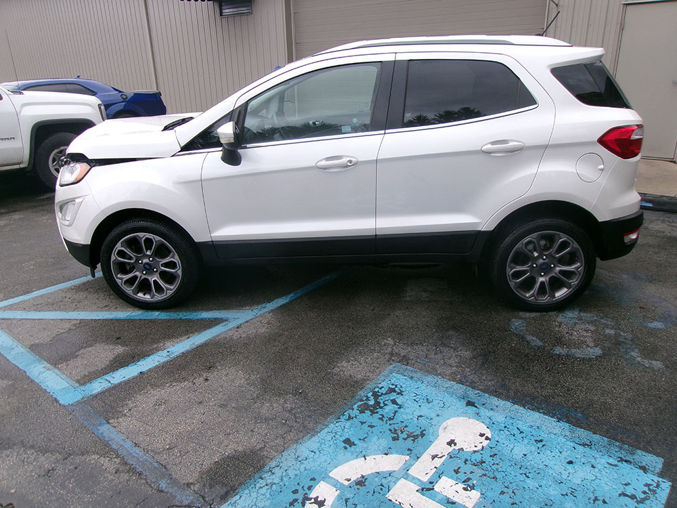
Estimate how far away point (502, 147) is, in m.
2.973
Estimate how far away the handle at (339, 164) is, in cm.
309.7
